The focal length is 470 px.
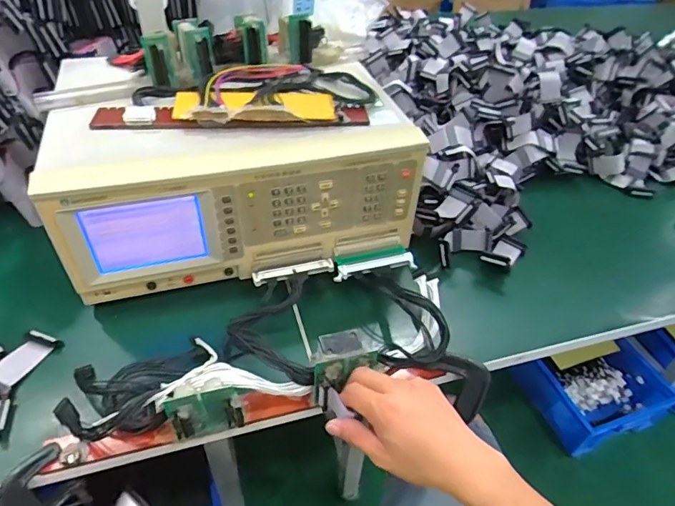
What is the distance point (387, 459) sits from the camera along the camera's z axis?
405mm

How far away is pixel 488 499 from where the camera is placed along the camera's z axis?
1.238 ft

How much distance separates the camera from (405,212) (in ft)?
2.048

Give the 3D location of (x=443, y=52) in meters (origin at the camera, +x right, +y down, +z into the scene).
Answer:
(0.205, -0.387, 0.911)

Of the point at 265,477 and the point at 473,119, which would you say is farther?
the point at 265,477

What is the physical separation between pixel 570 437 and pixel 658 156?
0.741 m

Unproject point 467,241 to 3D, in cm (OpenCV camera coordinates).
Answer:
(18.8, -1.6, 68.2)

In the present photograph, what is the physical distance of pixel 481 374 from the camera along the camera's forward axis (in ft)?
1.718

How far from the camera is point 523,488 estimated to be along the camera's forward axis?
1.278 ft

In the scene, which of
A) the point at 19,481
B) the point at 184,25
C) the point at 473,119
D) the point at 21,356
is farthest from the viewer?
the point at 473,119

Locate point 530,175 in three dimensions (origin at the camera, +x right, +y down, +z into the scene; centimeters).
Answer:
(32.4, -13.0, 79.1)

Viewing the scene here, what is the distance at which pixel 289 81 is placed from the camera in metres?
0.622

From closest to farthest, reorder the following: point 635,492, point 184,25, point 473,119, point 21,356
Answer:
point 21,356
point 184,25
point 473,119
point 635,492

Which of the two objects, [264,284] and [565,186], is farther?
[565,186]

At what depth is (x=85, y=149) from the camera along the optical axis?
1.633ft

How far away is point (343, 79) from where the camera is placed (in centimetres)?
64.5

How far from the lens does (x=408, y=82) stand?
2.936 feet

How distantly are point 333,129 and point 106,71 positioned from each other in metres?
0.333

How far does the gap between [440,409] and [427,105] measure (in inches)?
24.11

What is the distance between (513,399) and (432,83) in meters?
0.838

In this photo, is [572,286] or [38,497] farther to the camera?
[572,286]

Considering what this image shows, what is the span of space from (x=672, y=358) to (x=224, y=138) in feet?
4.414

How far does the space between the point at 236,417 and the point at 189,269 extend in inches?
8.24
